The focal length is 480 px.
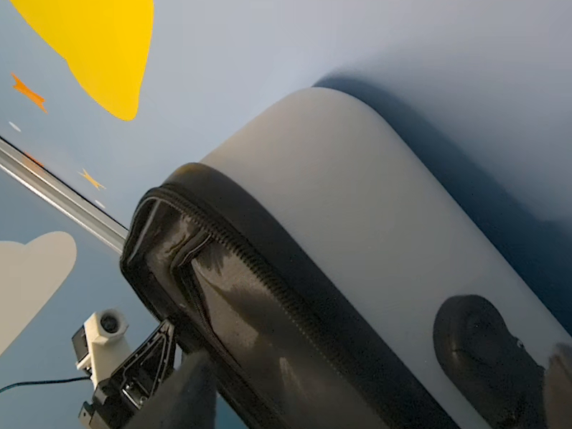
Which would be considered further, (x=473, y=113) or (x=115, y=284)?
(x=115, y=284)

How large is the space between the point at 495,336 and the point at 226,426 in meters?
0.797

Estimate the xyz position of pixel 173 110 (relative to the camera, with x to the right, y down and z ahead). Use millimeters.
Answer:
(-86, -79, 391)

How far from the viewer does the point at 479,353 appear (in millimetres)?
207

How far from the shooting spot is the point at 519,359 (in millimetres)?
212

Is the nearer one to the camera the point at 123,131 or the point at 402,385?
the point at 402,385

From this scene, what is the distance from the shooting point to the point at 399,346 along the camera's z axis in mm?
207

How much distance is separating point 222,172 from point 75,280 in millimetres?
810

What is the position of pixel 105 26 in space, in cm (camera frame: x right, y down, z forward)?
(-12.3, -12.3, 34.2)

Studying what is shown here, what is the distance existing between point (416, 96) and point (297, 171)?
66 millimetres

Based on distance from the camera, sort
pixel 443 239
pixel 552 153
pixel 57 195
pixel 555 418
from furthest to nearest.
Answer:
pixel 57 195 > pixel 443 239 > pixel 552 153 > pixel 555 418

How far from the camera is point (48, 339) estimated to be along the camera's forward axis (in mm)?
928

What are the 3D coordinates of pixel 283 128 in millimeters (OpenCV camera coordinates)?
(0, -38, 222)

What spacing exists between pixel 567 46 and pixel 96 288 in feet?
3.011

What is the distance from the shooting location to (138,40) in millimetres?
329

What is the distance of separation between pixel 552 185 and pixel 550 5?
0.319 ft

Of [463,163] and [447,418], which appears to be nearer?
[447,418]

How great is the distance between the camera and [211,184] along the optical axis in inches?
8.29

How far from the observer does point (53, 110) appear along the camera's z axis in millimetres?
595

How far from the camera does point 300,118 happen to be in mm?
224

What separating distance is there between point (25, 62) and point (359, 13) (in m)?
0.427

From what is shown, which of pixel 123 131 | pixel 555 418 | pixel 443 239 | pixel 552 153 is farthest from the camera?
pixel 123 131

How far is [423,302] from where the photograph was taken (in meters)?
0.214
